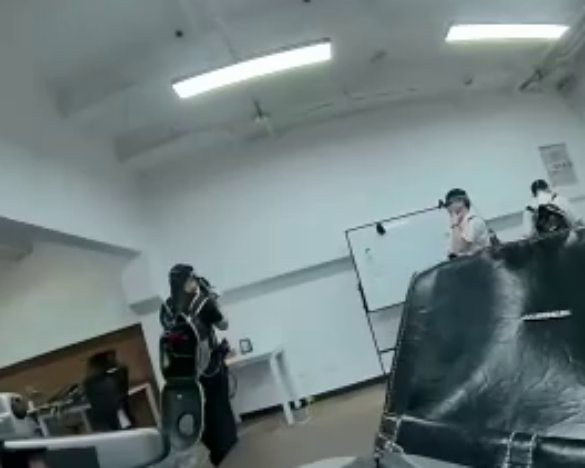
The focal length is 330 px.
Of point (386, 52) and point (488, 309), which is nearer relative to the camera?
point (488, 309)

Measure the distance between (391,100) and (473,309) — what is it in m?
4.074

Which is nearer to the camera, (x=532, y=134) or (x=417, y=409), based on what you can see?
(x=417, y=409)

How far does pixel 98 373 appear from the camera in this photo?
8.615 feet

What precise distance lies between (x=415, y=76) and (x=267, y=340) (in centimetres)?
340.0

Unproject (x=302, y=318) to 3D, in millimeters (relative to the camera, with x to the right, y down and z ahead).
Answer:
(89, 914, 3616)

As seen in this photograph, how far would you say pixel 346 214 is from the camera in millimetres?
3729

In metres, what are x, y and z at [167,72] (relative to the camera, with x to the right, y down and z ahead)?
(-1.188, -1.484, 3.072)

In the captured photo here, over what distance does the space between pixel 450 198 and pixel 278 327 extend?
2255 millimetres

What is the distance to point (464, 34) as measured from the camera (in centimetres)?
236.0

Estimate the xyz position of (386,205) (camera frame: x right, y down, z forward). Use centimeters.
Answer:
(103.9, -34.2, 367.6)

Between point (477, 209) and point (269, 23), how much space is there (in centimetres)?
287.9

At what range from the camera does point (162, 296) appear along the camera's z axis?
3.828m

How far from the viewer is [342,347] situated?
3.468 m

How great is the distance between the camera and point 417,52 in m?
3.283

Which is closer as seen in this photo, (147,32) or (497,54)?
(147,32)

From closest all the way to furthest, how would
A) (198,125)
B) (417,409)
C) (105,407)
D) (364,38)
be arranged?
1. (417,409)
2. (105,407)
3. (364,38)
4. (198,125)

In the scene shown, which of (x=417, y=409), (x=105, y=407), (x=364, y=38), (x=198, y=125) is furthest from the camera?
(x=198, y=125)

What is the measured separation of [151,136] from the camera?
3.828 metres

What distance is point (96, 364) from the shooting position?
267.3cm

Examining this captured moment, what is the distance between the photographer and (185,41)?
2.814m

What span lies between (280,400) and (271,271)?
140.8 centimetres

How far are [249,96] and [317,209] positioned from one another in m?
1.420
